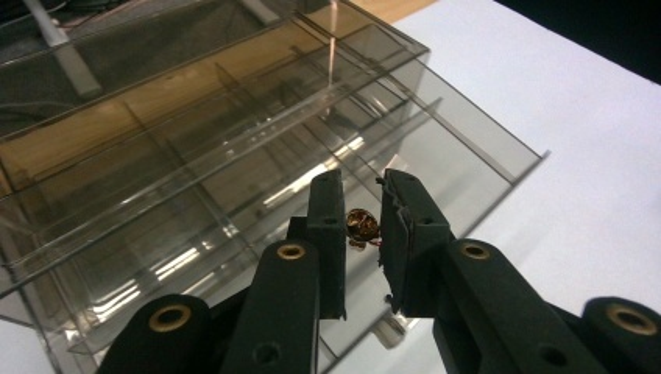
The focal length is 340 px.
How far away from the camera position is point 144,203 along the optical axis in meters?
0.135

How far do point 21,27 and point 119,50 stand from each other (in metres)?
1.694

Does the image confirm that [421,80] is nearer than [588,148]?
Yes

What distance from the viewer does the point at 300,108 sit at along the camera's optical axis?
168 millimetres

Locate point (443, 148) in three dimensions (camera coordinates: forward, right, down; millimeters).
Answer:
(298, 99, -34)

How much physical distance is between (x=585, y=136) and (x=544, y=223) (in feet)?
0.389

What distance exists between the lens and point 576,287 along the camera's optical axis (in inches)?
9.25

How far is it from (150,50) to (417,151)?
214 mm

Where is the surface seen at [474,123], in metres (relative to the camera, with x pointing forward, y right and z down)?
(0.197, 0.084, -0.037)

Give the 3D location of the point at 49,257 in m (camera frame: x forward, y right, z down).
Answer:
(0.122, -0.102, 0.026)

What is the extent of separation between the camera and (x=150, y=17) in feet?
0.689

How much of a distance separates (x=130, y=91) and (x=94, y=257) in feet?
0.369

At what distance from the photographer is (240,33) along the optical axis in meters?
0.248

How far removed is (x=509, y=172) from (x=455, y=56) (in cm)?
22.6

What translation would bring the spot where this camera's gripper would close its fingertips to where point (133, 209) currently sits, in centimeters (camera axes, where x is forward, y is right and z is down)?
(2.0, -8.8, 0.1)

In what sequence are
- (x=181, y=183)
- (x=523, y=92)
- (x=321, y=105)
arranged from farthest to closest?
(x=523, y=92) → (x=321, y=105) → (x=181, y=183)

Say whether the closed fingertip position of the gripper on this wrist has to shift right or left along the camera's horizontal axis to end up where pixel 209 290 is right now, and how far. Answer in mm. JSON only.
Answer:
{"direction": "left", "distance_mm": 86}

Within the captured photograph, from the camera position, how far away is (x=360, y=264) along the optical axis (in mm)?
235

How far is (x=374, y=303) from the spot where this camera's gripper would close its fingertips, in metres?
0.129

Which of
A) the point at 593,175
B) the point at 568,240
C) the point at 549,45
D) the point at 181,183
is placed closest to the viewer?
the point at 181,183

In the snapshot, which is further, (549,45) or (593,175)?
(549,45)

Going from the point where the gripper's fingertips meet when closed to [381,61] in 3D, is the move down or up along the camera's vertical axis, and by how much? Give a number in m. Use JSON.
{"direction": "up", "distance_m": 0.079}

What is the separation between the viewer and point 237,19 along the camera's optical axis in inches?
9.53

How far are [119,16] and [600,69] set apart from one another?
1699 millimetres

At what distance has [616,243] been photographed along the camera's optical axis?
255 millimetres

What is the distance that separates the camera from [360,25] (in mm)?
221

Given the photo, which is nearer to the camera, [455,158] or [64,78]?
[64,78]
